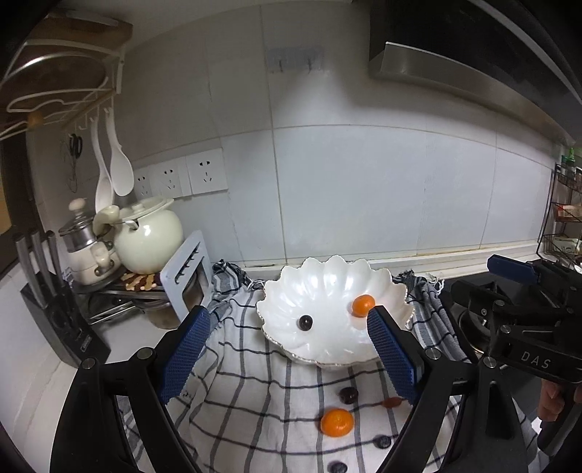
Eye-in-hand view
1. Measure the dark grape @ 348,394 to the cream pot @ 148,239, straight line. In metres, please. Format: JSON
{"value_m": 0.423}
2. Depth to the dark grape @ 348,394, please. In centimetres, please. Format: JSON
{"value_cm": 26.7}
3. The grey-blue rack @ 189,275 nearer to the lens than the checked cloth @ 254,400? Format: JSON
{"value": false}
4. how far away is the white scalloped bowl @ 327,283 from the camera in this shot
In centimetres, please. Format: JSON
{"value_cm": 49.7}
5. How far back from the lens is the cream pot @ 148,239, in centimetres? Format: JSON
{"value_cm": 35.4}
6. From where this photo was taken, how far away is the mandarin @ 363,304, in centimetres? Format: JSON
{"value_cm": 40.2}
